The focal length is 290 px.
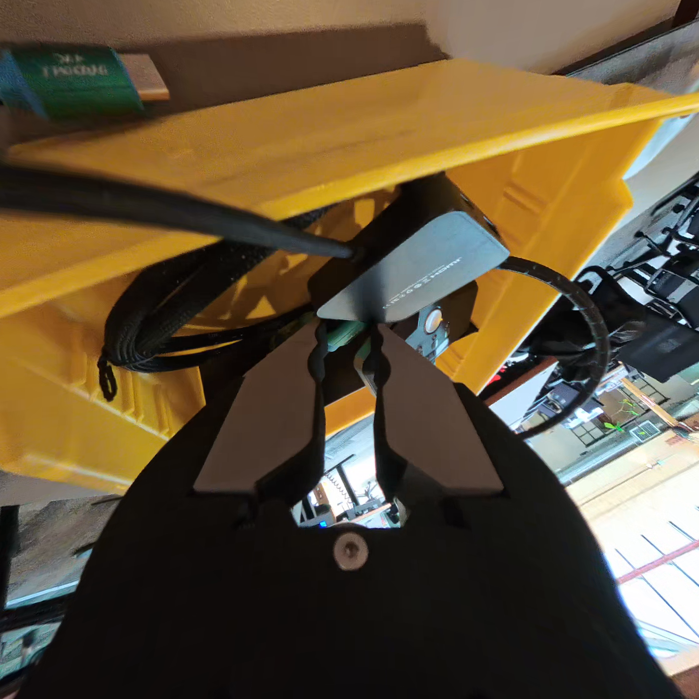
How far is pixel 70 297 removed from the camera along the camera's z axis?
100 mm

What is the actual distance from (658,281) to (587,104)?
3910mm

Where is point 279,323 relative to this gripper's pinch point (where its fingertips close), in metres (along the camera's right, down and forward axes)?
(-0.047, -0.003, 0.044)

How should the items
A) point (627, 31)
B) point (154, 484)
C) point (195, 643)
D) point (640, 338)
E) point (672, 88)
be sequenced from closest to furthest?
point (195, 643)
point (154, 484)
point (627, 31)
point (672, 88)
point (640, 338)

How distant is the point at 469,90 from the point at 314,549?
140 millimetres

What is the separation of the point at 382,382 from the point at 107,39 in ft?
0.461

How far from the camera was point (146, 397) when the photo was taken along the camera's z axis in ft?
0.418

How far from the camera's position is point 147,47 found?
0.096 metres

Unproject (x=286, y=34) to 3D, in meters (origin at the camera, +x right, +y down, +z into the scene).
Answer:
(-0.024, -0.117, 0.109)

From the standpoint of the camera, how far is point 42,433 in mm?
74

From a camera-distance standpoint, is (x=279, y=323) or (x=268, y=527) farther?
(x=279, y=323)

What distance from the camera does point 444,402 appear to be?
86mm

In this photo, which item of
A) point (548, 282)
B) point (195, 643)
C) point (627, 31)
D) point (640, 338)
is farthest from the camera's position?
point (640, 338)

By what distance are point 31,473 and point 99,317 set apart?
61 mm

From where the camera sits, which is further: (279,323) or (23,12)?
(279,323)

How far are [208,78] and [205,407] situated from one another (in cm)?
12.0

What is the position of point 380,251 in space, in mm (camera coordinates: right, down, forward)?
(10, -33, 98)

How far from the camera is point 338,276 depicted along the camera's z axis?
108 millimetres

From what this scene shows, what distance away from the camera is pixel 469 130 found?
0.228 ft

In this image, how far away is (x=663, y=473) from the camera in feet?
15.648

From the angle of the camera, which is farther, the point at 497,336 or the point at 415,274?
the point at 497,336

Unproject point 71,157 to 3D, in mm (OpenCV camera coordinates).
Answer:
(-80, -56, 85)

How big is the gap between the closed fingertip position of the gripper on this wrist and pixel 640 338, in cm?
203.9

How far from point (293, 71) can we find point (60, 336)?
131mm

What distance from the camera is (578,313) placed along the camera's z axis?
5.005 ft

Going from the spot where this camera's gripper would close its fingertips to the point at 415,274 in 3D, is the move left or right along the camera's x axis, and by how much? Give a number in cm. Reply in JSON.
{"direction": "right", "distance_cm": 2.5}

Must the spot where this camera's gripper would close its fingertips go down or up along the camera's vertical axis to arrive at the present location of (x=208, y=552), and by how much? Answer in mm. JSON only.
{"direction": "down", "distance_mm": 48}
